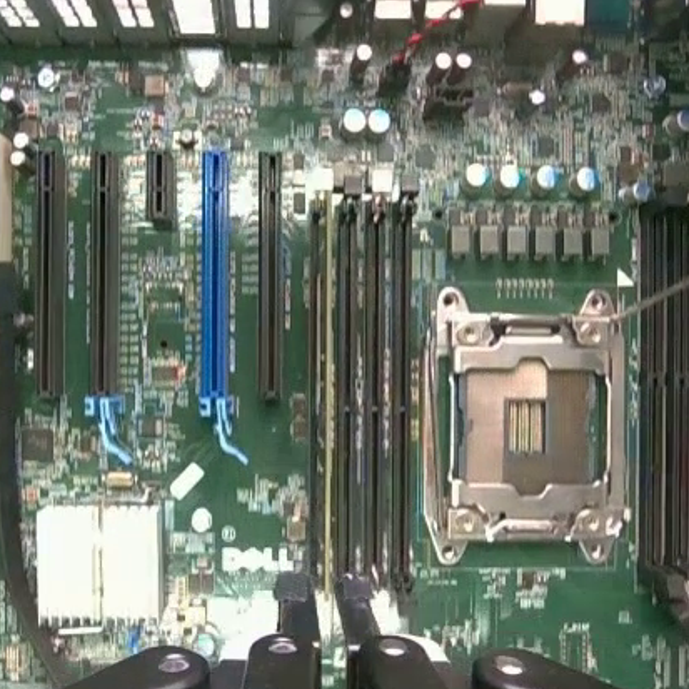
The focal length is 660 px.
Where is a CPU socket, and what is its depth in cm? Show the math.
Pixel: (524, 442)
Opposite edges: (524, 316), (524, 541)
Size in the image = 541 − 316 = 225 px
True size ≈ 8.4 cm
Depth = focal length × true size / size in the image = 660 × 8.4 / 225 = 24.6 cm
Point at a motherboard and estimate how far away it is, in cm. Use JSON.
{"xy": [332, 279], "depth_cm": 24.1}
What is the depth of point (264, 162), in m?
0.24
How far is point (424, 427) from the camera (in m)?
0.24
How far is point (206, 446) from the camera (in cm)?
24.6
